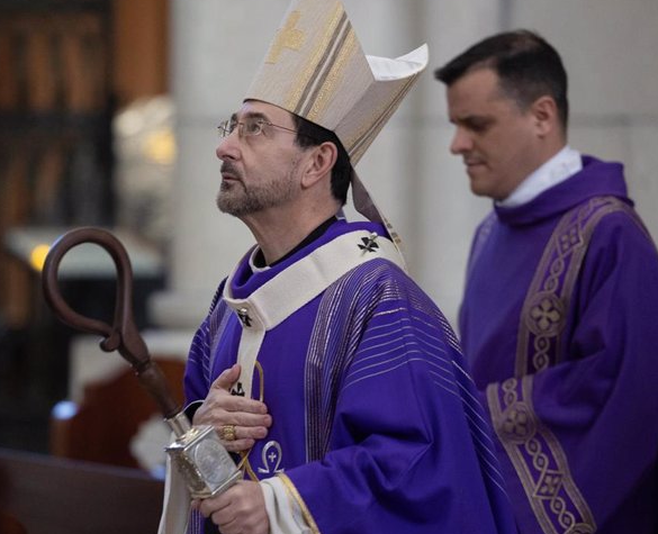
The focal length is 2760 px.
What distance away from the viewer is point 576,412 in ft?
22.1

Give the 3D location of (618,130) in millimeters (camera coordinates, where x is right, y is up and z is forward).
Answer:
(1110, 523, 10602)

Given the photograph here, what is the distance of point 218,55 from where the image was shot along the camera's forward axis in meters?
11.5

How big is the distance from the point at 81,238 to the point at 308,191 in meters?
0.70

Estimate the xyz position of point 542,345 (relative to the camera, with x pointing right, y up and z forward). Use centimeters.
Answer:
(55, -20, 715)

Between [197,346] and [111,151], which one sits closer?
[197,346]

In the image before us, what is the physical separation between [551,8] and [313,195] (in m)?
5.37

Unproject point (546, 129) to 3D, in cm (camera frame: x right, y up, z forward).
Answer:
(59, 37, 749)

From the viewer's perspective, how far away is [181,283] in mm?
11707

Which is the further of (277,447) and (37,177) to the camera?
(37,177)

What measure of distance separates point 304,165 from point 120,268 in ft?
2.03

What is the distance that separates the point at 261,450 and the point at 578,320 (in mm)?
1892

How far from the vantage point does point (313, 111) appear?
552cm

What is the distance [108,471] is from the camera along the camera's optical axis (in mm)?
8224

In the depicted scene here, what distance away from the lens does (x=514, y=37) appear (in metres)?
7.66

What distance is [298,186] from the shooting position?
550 cm

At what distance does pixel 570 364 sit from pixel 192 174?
4942mm

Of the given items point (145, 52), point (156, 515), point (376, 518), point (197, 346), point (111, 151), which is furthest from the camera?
point (145, 52)

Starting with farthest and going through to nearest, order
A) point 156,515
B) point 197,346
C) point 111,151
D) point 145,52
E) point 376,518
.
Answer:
1. point 145,52
2. point 111,151
3. point 156,515
4. point 197,346
5. point 376,518

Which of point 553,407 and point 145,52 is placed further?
point 145,52

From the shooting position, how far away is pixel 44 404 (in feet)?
61.5

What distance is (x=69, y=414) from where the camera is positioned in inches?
417

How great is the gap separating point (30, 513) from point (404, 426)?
3.26 meters
